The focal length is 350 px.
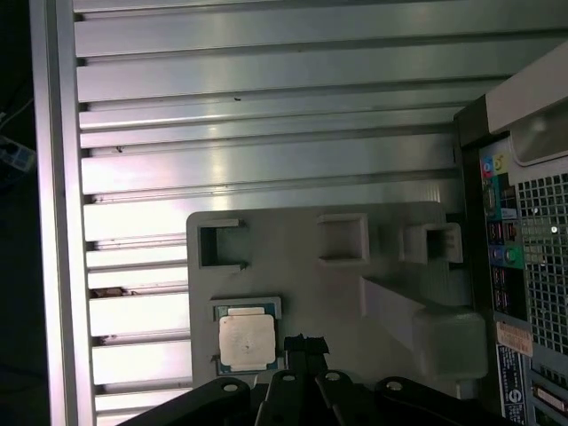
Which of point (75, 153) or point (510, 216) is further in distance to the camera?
point (75, 153)

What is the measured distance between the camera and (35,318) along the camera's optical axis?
1.078 m

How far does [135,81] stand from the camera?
299 mm

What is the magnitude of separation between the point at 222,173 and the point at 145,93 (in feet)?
0.314

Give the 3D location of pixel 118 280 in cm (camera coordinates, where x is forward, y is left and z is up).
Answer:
(29.3, 13.9, -5.3)

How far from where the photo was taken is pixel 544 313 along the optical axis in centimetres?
22.8

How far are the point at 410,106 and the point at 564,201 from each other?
0.144m

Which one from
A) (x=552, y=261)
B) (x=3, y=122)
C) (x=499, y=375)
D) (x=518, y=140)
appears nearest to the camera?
(x=552, y=261)

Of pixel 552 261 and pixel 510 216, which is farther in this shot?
pixel 510 216

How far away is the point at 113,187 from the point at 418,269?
0.267 m

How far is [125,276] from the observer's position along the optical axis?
29.3cm

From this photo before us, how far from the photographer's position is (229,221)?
9.93 inches

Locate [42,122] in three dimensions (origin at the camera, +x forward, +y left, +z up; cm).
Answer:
(29.5, 20.5, 8.1)

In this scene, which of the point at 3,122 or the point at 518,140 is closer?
the point at 518,140

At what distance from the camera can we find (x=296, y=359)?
0.452ft

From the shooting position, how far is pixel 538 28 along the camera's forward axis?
1.006 ft

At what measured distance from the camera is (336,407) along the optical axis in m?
0.094

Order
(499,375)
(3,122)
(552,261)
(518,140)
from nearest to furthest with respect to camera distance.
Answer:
1. (552,261)
2. (518,140)
3. (499,375)
4. (3,122)

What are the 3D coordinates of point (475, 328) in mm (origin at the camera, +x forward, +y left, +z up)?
(153, -84, -49)

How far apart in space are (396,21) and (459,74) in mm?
72

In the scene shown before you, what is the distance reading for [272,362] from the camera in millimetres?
272

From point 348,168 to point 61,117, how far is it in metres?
0.249

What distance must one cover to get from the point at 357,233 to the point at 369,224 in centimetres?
3.4
